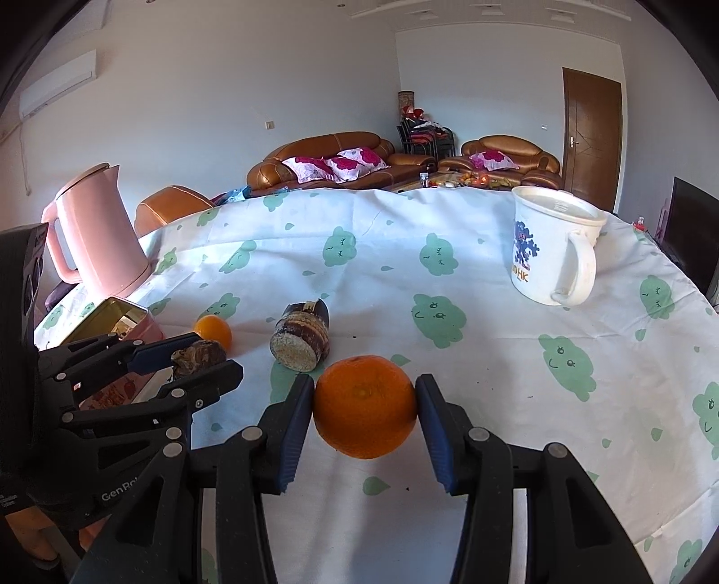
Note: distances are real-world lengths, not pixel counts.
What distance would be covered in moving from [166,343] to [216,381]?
50 mm

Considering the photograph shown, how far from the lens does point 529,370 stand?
0.169 meters

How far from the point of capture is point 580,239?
0.163 metres

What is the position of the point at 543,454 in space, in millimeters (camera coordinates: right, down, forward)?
(55, 44, 62)

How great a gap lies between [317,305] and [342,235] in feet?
0.555

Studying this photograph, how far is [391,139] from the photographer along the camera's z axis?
3651 mm

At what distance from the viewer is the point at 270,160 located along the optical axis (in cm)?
228.6

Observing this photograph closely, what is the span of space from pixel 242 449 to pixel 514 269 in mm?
272

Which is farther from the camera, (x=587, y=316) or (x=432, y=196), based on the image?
(x=432, y=196)

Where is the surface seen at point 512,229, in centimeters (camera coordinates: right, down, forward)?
(18.4, -9.8, 29.3)

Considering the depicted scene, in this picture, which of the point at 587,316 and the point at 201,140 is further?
the point at 201,140

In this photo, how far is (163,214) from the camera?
104.2 cm

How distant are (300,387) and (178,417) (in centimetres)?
6.1

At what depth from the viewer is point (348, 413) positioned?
0.326 feet

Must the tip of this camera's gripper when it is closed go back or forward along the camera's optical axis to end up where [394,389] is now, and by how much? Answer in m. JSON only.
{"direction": "back", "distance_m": 0.024}

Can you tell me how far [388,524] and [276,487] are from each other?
0.263 ft

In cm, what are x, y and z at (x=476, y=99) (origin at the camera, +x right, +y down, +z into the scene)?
(161.5, -298.1, 282.5)

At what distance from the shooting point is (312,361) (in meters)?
0.184

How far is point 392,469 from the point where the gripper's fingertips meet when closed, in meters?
0.052

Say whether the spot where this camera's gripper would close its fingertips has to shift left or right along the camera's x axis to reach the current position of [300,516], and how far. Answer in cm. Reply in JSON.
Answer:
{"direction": "left", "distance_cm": 3.3}

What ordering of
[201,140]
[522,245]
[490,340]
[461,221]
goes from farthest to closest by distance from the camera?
[201,140] → [461,221] → [522,245] → [490,340]

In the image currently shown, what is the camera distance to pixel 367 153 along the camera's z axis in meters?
2.730

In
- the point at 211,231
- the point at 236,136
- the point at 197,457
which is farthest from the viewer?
the point at 236,136

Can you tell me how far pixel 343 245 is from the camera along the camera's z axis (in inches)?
13.45

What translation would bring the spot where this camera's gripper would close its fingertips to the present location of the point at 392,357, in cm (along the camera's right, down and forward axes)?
(2.0, -0.2, 6.5)

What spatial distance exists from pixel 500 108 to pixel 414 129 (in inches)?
52.02

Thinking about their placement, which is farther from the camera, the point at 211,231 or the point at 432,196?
the point at 211,231
